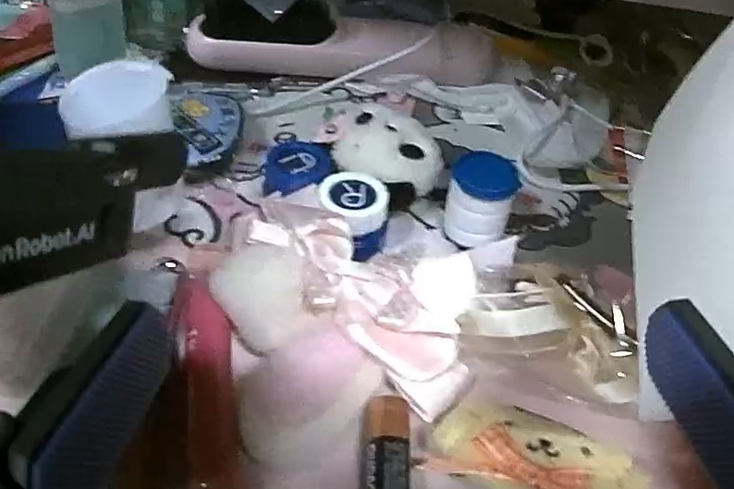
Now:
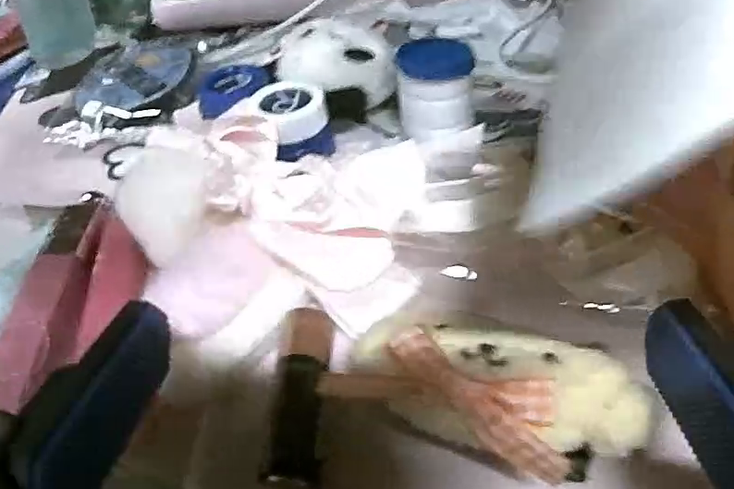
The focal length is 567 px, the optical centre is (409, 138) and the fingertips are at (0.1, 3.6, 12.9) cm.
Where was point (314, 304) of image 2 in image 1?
[394, 391]
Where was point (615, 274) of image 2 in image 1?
[616, 383]
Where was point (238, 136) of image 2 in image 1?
[323, 233]
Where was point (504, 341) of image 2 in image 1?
[554, 437]
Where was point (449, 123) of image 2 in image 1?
[491, 232]
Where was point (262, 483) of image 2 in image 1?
out of view
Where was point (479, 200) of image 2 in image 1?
[522, 312]
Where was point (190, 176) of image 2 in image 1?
[290, 273]
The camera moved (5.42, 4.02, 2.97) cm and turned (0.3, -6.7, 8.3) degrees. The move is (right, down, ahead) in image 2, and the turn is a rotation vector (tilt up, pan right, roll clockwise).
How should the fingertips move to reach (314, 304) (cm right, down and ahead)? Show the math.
Match in image 1: (394, 391)
Lens distortion: noticeable, but triangulation still works here
With the camera's turn undone = (394, 391) rotated by (-0.3, 6.7, -8.3) degrees = (498, 391)
Parallax in x = 498 - 314 = 184 px
Pixels from centre = 498 - 409 = 89 px
Depth = (focal length * move right - pixels from centre * move ahead) / parallax = (567 * 5.42 - 89 * 2.97) / 184 = (3073.14 - 264.33) / 184 = 2808.81 / 184 = 15.3 cm
Right of the camera ~ -2.7 cm
Down from the camera ~ 4.7 cm
Offset = (right, down, depth) - fingertips = (-2.7, 4.7, 15.3) - (0.1, 3.6, 12.9) = (-2.8, 1.1, 2.4) cm
Would the fingertips close on that exact spot? no
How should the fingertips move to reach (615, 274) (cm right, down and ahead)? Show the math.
Match in image 1: (616, 383)
Lens distortion: too large to triangulate
Estimated depth ~ 14.5 cm
Right of the camera ~ 5.6 cm
Down from the camera ~ 3.7 cm
Offset = (right, down, depth) - fingertips = (5.6, 3.7, 14.5) - (0.1, 3.6, 12.9) = (5.5, 0.1, 1.6) cm
Would the fingertips close on that exact spot? no
